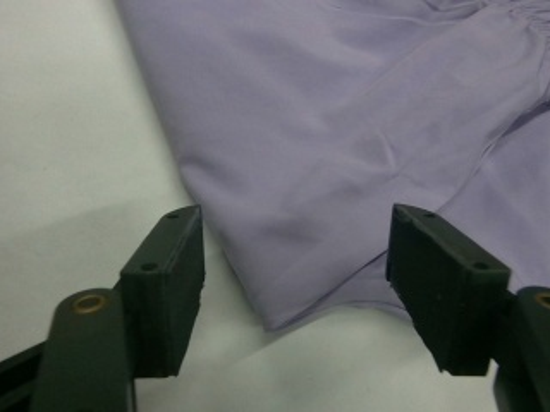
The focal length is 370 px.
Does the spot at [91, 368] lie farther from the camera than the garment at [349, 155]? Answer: No
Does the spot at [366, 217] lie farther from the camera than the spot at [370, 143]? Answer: No
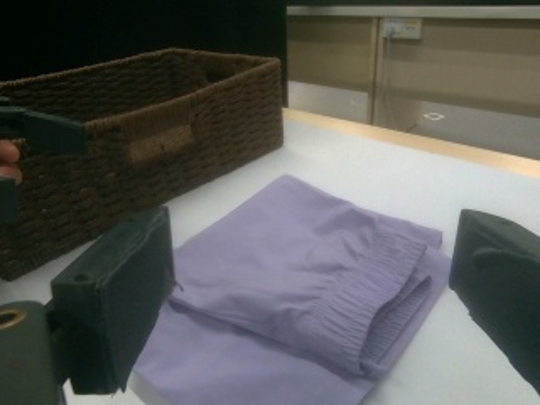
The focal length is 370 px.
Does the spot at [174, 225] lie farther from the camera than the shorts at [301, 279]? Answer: Yes
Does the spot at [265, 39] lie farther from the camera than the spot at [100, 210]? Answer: Yes
